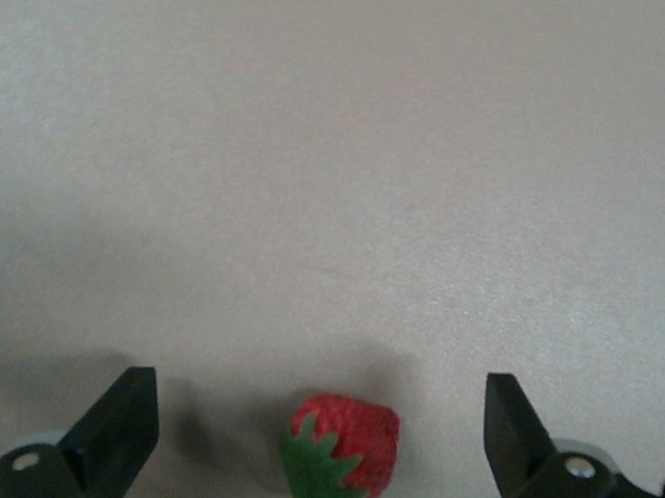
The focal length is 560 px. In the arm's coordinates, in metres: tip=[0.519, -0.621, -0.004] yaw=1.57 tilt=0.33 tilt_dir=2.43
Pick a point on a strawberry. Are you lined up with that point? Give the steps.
Strawberry: pixel (338, 449)
Going straight down, the gripper lands at: (322, 404)
Offset right in the image ≈ 0.002 m
Offset up in the image ≈ -0.007 m
Image right, in the arm's axes = (cos(yaw), sin(yaw)) = (cos(1.57), sin(1.57)) = (0.001, 1.000)
Image up, in the arm's axes = (-sin(yaw), cos(yaw)) = (-1.000, 0.001)
Move = offset right * image right + offset up * image up = 0.002 * (0.001, 1.000) + (-0.007) * (-1.000, 0.001) = (0.007, 0.002) m
Goal = tip + move = (0.519, -0.621) + (0.007, 0.002) = (0.526, -0.619) m
Length of the move = sqrt(0.007^2 + 0.002^2) = 0.007 m
Lined up (within 0.02 m)? 0.007 < 0.02, so yes
